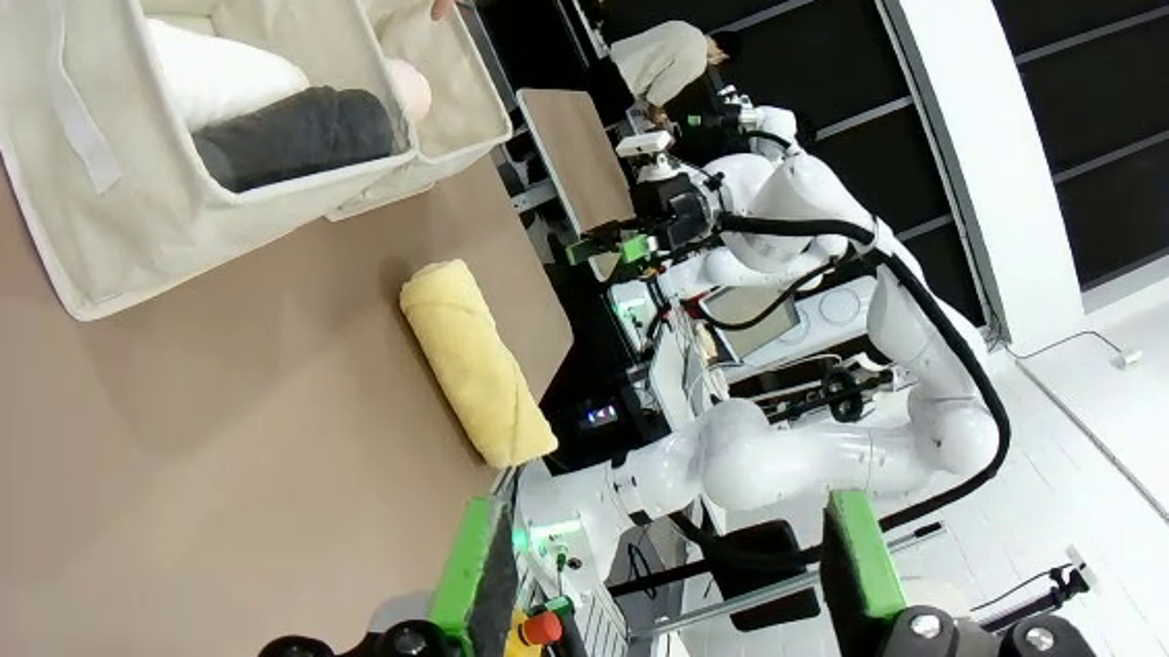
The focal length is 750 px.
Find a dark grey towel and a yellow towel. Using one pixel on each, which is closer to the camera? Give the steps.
Dark grey towel: at (318, 131), depth ≈ 46.2 cm
Yellow towel: at (483, 382), depth ≈ 71.5 cm
Compare the depths: 46.2 < 71.5
Answer: dark grey towel
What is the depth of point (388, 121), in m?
0.54
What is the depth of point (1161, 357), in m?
3.56
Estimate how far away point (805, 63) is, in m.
4.04
